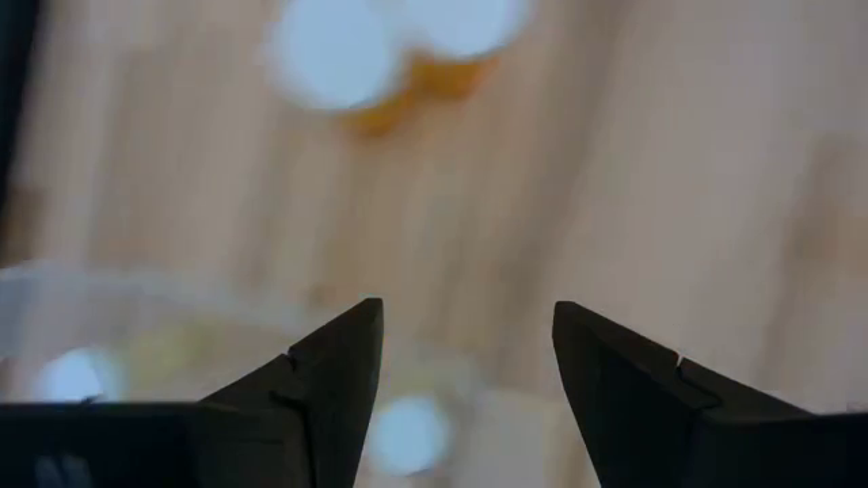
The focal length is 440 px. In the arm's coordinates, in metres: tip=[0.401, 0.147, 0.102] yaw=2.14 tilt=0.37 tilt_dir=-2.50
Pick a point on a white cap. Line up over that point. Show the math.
White cap: pixel (332, 48)
Going straight down, the gripper lands at: (464, 290)
Error right in the image ≈ -0.046 m
Error up in the image ≈ 0.088 m
Image right, in the arm's axes = (cos(yaw), sin(yaw)) = (cos(2.14), sin(2.14)) = (-0.539, 0.842)
Image up, in the arm's axes = (-sin(yaw), cos(yaw)) = (-0.842, -0.539)
Move = error right × image right + error up × image up = -0.046 × (-0.539, 0.842) + 0.088 × (-0.842, -0.539) = (-0.049, -0.086) m
Goal = tip + move = (0.401, 0.147) + (-0.049, -0.086) = (0.352, 0.061) m
Length of the move = √((-0.049)² + (-0.086)²) = 0.099 m
Lined up to begin with (within 0.02 m)? 0.099 ≥ 0.02, so no
